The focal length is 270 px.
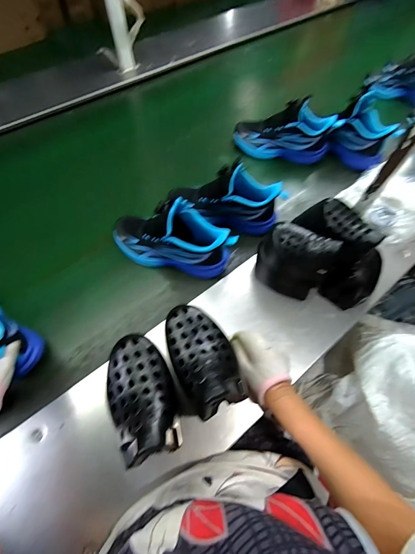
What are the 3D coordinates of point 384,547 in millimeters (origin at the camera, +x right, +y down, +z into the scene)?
(186, 285, 280)

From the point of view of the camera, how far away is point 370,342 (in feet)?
1.995

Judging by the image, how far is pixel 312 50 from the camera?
4.808 ft

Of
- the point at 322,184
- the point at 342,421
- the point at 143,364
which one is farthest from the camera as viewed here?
the point at 322,184

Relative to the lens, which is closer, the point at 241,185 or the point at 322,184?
the point at 241,185

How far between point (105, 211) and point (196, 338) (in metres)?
0.938

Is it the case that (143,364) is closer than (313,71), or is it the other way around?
(143,364)

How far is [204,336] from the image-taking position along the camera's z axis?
354 millimetres

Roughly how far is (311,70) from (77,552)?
2079 millimetres

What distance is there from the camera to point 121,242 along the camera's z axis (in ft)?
1.914

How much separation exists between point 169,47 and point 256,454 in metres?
1.428

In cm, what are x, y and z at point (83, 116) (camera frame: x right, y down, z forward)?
(-43.7, -56.6, 94.0)

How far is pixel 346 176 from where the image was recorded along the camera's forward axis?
2.477ft

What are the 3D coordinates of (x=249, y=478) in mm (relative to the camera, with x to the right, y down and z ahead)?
(56, 270, 357)

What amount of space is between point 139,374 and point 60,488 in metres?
0.254

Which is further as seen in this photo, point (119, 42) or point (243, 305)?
point (119, 42)

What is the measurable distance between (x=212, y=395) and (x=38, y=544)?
343 millimetres

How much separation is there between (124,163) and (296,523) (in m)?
1.190

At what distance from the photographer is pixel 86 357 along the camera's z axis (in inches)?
19.81

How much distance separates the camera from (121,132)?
41.52 inches

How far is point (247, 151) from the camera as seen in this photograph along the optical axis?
2.576 feet

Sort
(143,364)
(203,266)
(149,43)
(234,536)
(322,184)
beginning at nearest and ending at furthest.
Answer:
1. (234,536)
2. (143,364)
3. (203,266)
4. (322,184)
5. (149,43)

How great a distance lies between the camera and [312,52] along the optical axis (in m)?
1.470
